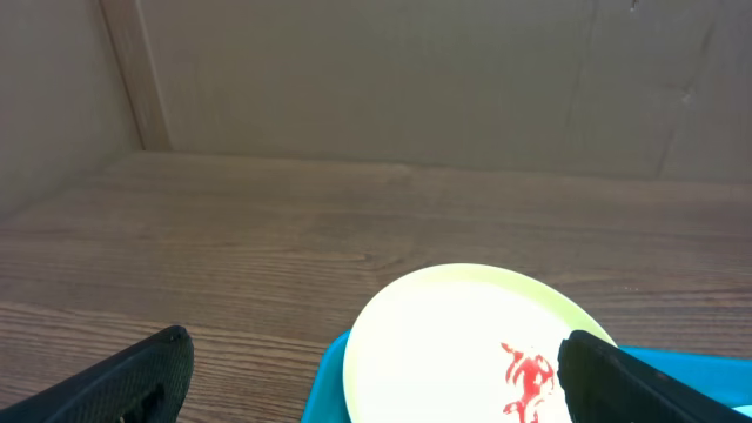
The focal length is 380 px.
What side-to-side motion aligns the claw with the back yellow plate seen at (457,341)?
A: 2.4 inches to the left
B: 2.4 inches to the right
B
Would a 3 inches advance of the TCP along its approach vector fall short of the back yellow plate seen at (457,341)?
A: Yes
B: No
A
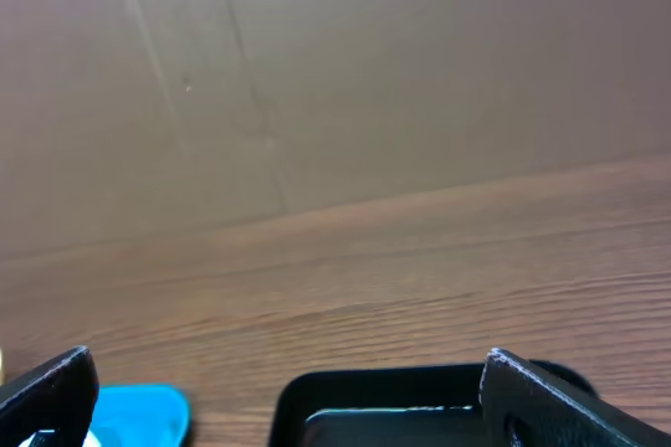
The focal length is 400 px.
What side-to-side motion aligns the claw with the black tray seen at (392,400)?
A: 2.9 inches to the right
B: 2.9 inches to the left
A
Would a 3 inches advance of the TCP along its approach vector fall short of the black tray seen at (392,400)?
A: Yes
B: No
A
